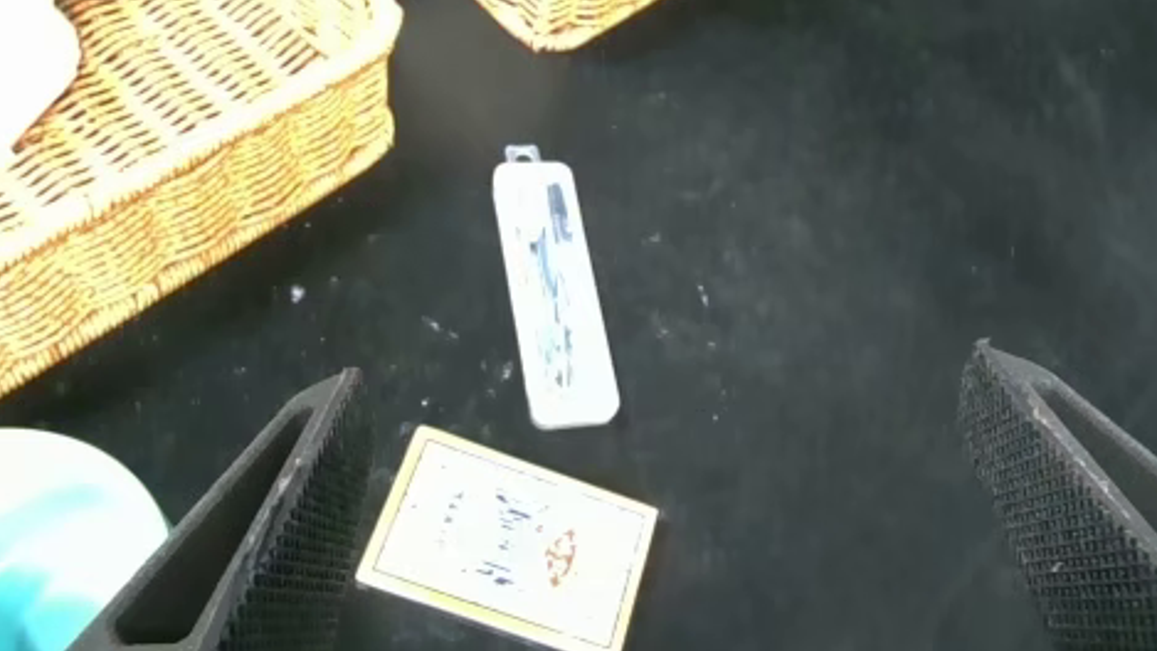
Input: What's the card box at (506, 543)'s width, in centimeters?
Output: Around 6.1 cm
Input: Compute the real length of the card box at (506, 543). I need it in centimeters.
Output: Around 9.7 cm
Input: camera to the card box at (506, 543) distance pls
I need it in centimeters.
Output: Around 28.9 cm
